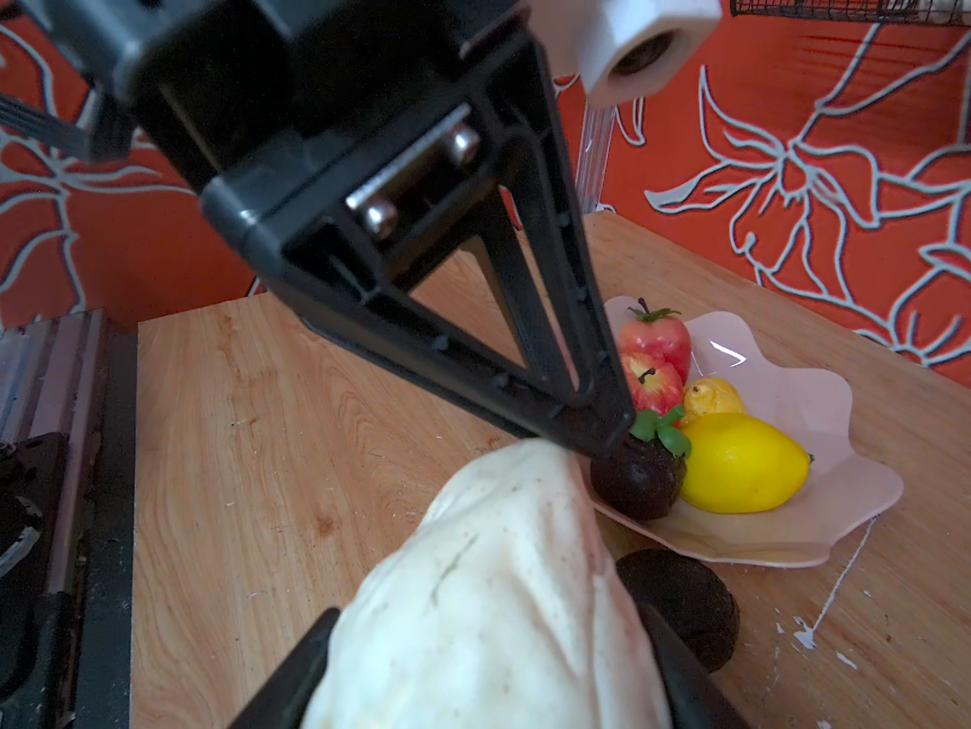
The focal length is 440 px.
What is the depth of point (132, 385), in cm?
43.1
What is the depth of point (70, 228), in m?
0.48
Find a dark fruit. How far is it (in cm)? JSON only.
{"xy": [638, 473], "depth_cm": 27.1}
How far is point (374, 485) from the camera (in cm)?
33.9
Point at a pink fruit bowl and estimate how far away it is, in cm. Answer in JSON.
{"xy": [802, 399], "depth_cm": 35.0}
